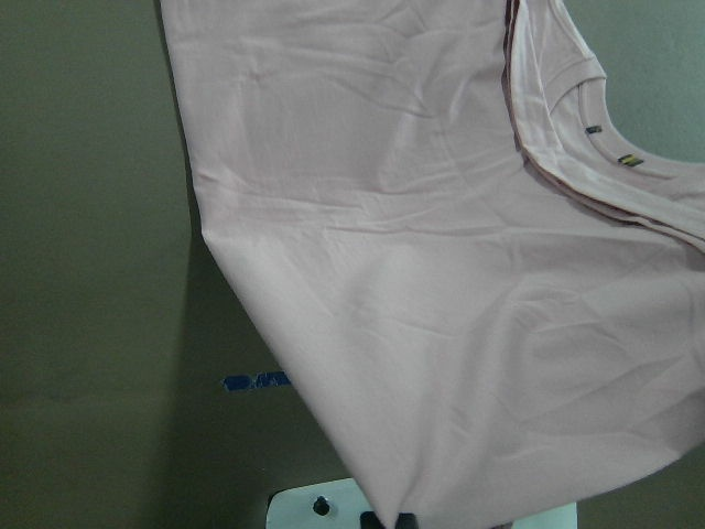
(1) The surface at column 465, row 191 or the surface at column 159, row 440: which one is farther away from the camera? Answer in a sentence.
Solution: The surface at column 465, row 191 sits farther back.
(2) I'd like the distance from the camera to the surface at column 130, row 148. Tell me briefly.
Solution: About 0.349 m.
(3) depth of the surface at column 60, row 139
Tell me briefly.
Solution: 0.339 m, roughly.
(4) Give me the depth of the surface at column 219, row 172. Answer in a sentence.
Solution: It's about 0.344 m away.
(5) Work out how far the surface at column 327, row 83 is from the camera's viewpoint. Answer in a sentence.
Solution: Its depth is about 0.370 m.
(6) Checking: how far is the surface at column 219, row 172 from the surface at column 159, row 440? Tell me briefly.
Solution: Roughly 0.182 m.
